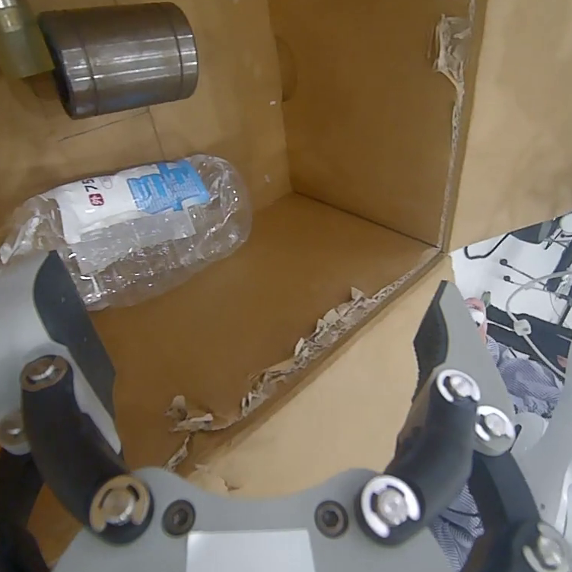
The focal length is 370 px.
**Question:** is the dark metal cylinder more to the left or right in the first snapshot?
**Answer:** left

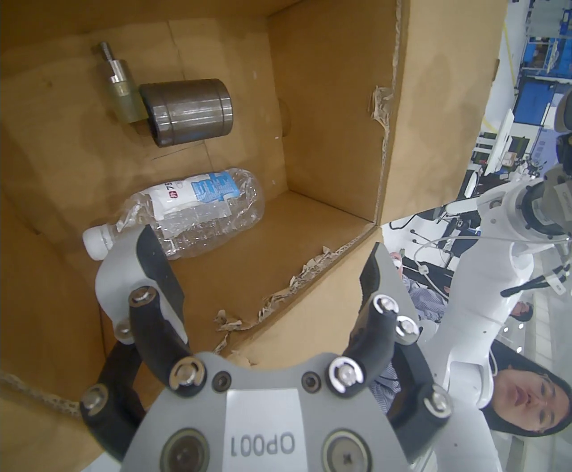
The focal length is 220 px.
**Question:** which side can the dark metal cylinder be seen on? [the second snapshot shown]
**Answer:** left

